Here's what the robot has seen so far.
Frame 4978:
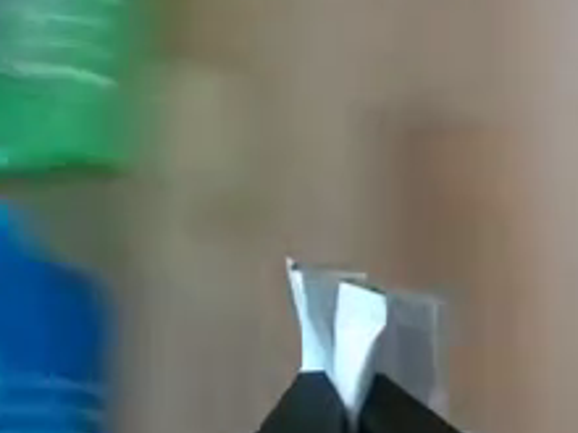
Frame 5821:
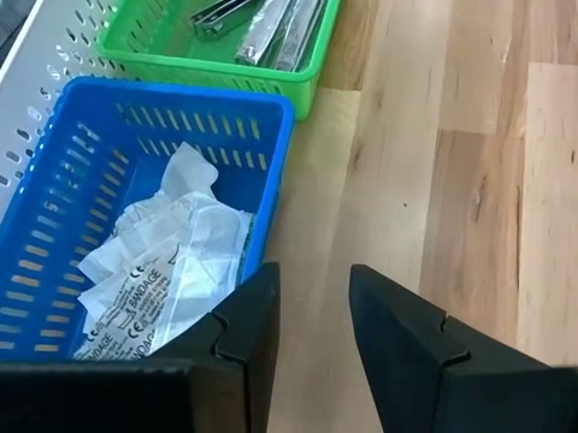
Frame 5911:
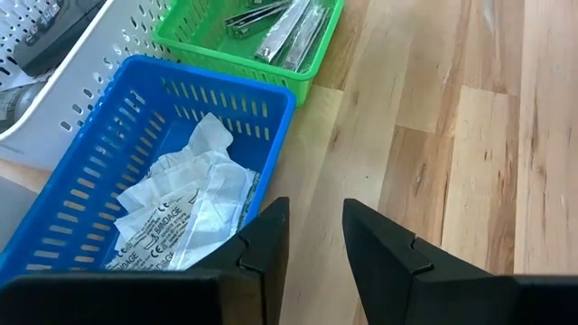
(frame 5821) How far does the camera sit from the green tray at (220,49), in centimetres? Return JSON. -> {"estimate_cm": 25}
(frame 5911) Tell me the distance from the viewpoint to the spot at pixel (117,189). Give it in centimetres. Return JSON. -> {"estimate_cm": 19}
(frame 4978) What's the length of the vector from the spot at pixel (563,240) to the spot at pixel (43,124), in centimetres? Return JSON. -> {"estimate_cm": 13}
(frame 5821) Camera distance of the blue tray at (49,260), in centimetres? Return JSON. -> {"estimate_cm": 18}
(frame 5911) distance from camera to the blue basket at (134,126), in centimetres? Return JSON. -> {"estimate_cm": 20}
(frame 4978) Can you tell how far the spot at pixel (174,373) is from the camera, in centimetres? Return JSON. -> {"estimate_cm": 23}
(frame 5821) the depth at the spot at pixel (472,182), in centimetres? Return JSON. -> {"estimate_cm": 20}
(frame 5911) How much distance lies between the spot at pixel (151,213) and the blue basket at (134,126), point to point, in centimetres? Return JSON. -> {"estimate_cm": 6}
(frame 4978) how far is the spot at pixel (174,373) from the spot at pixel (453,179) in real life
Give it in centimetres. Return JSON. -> {"estimate_cm": 9}
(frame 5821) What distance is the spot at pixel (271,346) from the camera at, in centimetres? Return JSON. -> {"estimate_cm": 9}
